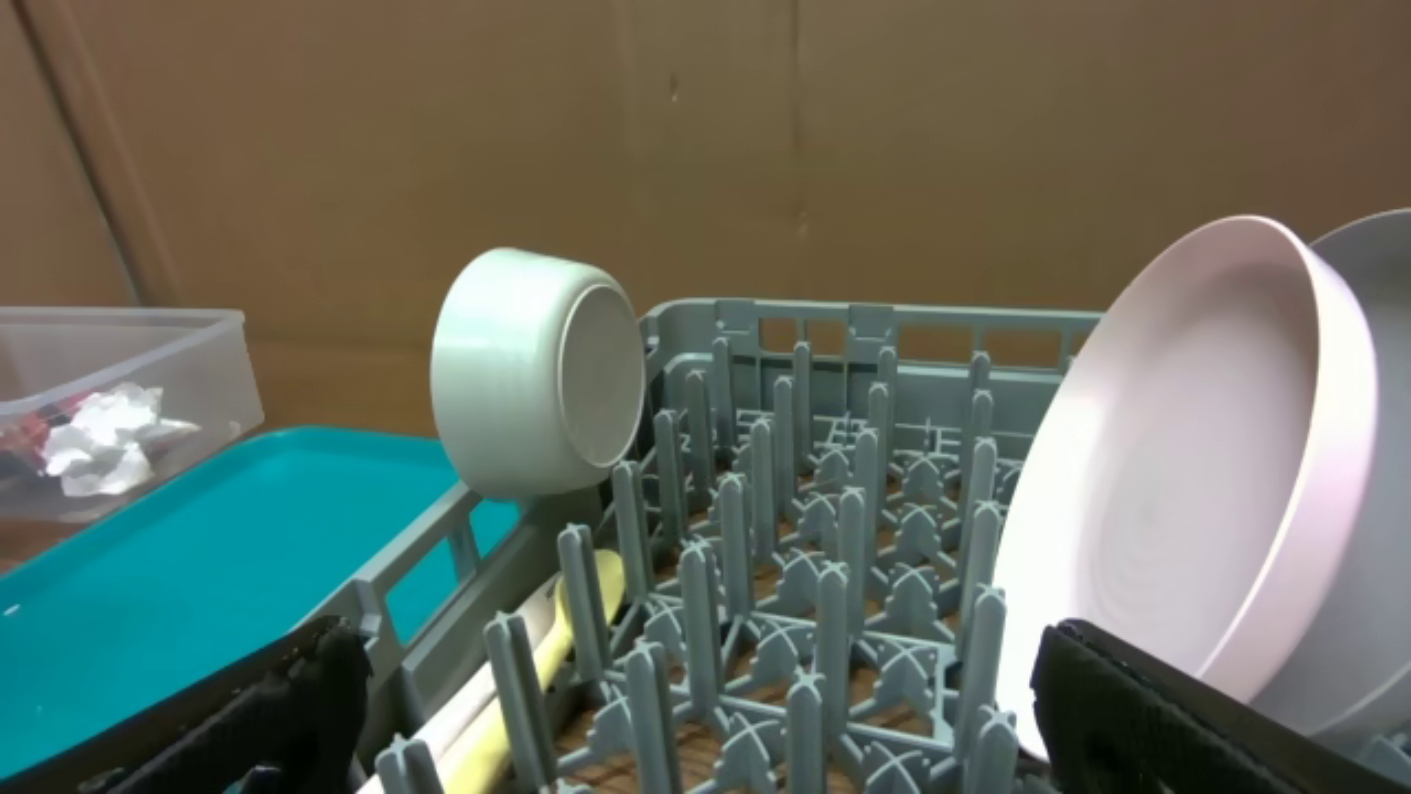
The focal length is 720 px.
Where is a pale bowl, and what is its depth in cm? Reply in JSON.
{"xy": [532, 365], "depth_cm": 27.9}
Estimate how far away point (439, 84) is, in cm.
65.1
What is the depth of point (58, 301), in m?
0.885
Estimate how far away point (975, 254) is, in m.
0.555
